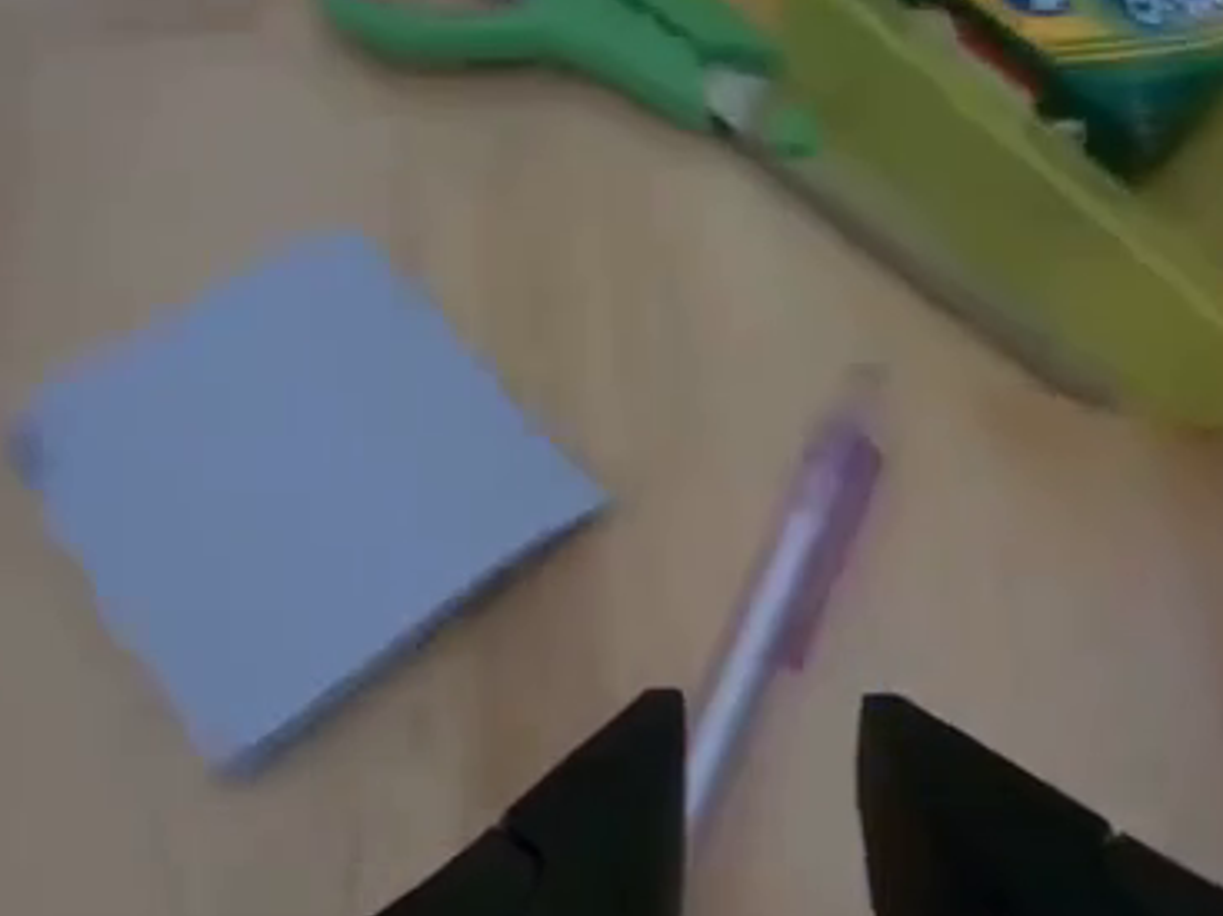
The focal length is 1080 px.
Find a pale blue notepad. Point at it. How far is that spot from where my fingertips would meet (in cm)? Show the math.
Where the fingertips would meet: pixel (792, 757), depth: about 11.0 cm
Pale blue notepad: pixel (288, 461), depth: about 18.1 cm
Forward = object depth - fingertip depth = 18.1 - 11.0 = 7.1 cm
Right of the fingertips: about -7.8 cm
Down from the fingertips: about -3.7 cm
Distance = sqrt(forward^2 + right^2 + down^2) = sqrt(7.1^2 + (-7.8)^2 + (-3.7)^2) = 11.2 cm
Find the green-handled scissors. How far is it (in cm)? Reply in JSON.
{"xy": [611, 18], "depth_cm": 22.0}
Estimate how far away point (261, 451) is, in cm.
18.1
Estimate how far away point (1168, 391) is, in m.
0.199
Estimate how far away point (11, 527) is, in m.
0.181
